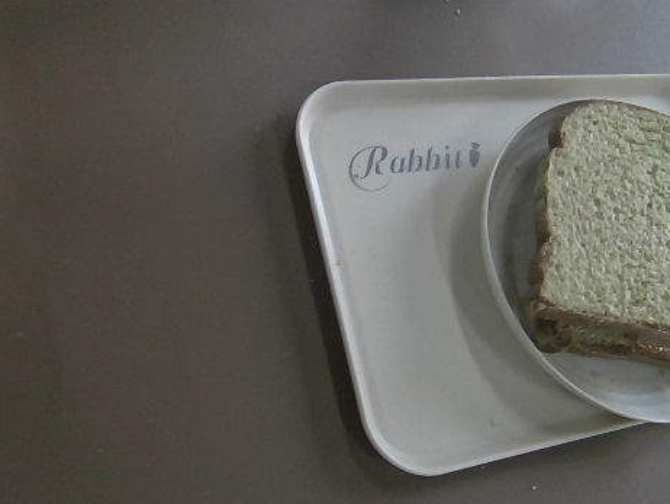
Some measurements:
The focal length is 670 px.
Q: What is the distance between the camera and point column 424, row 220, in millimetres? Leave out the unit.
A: 401
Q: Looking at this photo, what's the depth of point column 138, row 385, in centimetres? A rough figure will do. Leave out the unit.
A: 33
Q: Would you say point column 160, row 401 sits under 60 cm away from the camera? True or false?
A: True.
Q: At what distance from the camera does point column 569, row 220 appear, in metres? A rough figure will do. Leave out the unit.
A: 0.38
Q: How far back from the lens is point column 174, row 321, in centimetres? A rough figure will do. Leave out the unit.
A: 34
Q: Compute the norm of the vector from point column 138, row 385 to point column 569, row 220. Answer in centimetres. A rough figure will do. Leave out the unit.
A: 25
